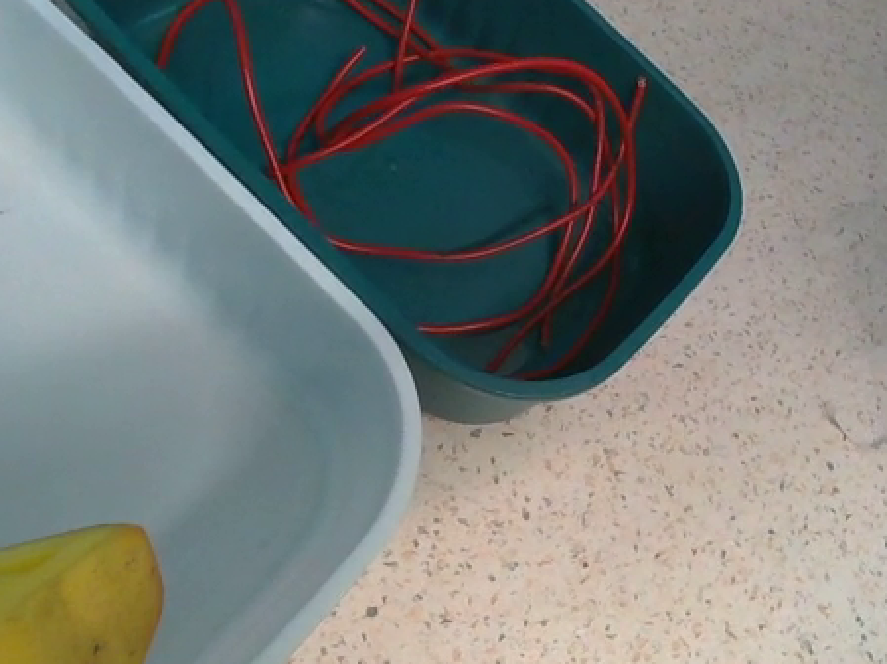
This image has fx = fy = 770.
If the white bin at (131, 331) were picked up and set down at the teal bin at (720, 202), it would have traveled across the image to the right.
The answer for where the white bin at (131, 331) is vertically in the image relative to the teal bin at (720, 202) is down.
